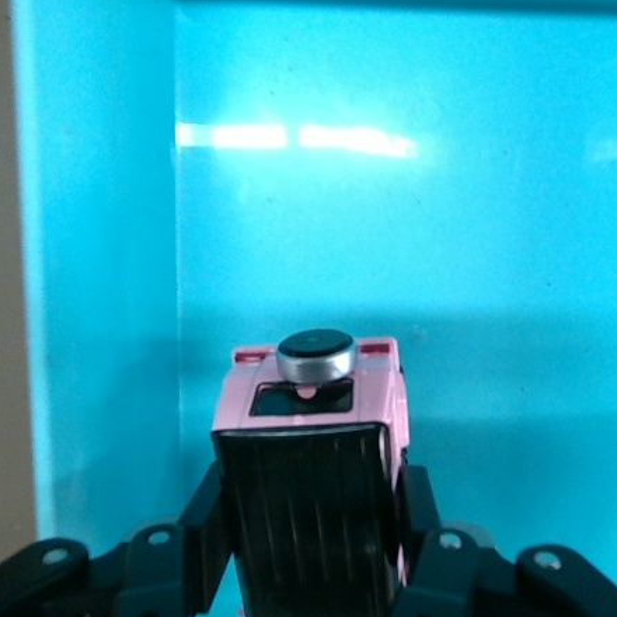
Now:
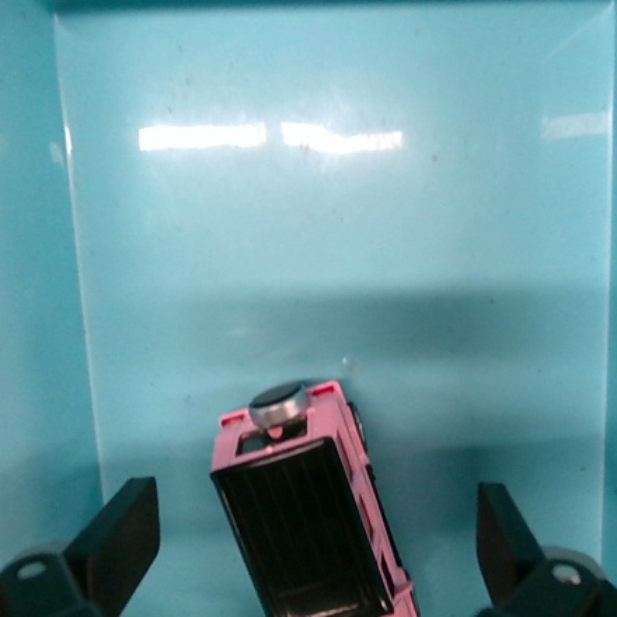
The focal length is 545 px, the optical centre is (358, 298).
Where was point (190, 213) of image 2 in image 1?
[281, 188]
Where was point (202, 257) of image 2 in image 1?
[289, 228]
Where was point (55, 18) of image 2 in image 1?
[178, 6]
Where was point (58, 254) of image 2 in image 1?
[163, 216]
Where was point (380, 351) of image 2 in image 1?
[444, 325]
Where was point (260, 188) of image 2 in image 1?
[347, 169]
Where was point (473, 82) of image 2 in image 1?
[544, 87]
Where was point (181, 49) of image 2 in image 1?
[287, 40]
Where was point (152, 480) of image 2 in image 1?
on the gripper
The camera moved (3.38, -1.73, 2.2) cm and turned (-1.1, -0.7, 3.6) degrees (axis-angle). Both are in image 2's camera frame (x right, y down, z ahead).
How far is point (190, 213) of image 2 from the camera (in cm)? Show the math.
In image 1: (281, 188)
Lens distortion: small
Corrected for the turn = (281, 188) rotated by (1.1, 0.7, -3.6) degrees = (280, 182)
Shift in x = 280 − 190 = 90 px
Pixels from centre = 280 − 358 = -78 px
Depth = (focal length × move right − pixels from centre × move ahead) ÷ shift = (545 × 3.38 − (-78) × 2.2) ÷ 90 = (1842.1 − (-171.6)) ÷ 90 = 2013.7 ÷ 90 = 22.4 cm
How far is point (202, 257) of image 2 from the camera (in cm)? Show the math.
In image 1: (289, 228)
Lens distortion: small
Corrected for the turn = (289, 228) rotated by (1.1, 0.7, -3.6) degrees = (291, 222)
Shift in x = 291 − 202 = 89 px
Pixels from centre = 291 − 358 = -67 px
Depth = (focal length × move right − pixels from centre × move ahead) ÷ shift = (545 × 3.38 − (-67) × 2.2) ÷ 89 = (1842.1 − (-147.4)) ÷ 89 = 1989.5 ÷ 89 = 22.4 cm
